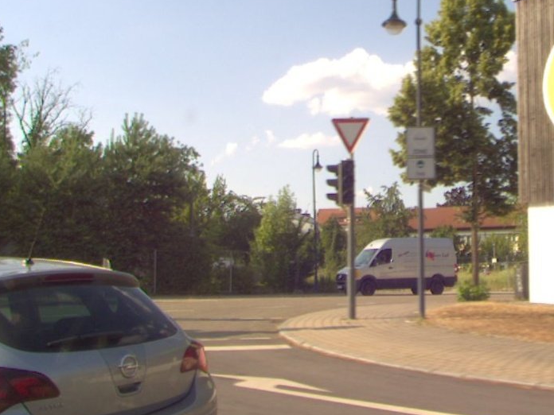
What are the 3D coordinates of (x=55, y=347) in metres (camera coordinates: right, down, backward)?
(-0.95, 0.59, -3.50)

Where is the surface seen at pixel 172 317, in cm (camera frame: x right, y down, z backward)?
(-54, 56, -417)

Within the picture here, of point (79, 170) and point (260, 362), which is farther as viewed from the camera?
point (79, 170)

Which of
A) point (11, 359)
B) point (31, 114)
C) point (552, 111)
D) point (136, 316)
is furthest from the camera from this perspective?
point (31, 114)

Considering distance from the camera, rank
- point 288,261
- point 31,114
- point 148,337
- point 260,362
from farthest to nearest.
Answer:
point 31,114, point 288,261, point 260,362, point 148,337

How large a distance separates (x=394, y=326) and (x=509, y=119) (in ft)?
34.0

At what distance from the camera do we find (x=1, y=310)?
3.73 meters

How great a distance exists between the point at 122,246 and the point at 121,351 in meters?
32.3

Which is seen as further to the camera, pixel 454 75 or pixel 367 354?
pixel 454 75

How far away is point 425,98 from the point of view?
2176cm

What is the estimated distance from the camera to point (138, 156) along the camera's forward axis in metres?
36.7

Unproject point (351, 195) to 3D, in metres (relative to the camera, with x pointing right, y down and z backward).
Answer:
(1.60, -0.25, -16.46)

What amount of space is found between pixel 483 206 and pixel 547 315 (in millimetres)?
7387

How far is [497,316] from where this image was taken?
16129 millimetres

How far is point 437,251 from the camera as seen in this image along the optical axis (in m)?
36.2

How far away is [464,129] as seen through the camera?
2181cm

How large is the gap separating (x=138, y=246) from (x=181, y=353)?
1283 inches

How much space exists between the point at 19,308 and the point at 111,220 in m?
32.1

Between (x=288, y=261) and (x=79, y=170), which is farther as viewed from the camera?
(x=288, y=261)

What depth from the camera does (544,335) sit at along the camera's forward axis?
1262cm

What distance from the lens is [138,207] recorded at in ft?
117

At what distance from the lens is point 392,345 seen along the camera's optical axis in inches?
471

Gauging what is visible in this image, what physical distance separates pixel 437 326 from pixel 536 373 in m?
5.32
